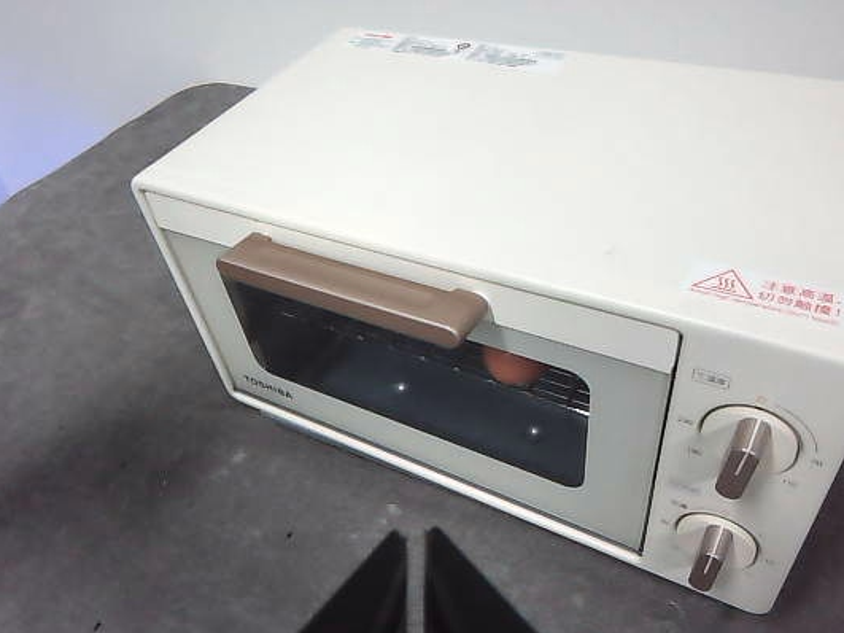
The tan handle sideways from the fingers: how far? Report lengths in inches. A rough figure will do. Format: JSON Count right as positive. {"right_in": -1}
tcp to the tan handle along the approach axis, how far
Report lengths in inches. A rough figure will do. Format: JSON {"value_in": 8}
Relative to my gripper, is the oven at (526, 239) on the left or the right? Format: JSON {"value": "right"}
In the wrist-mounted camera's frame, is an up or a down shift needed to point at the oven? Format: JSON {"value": "up"}
